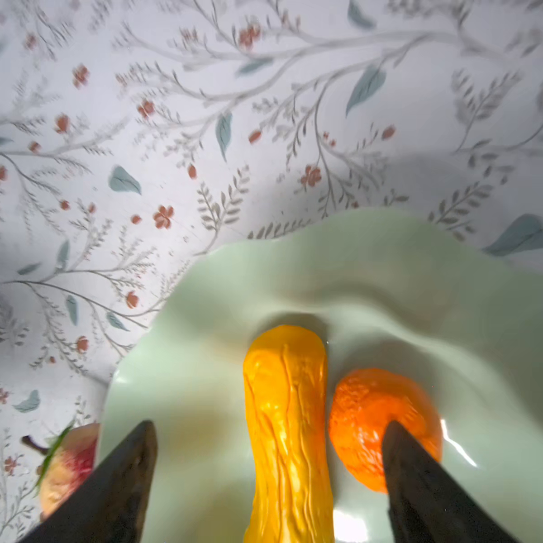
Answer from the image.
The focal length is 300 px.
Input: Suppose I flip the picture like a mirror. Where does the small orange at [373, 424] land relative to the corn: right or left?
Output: left
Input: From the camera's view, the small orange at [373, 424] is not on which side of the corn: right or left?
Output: left
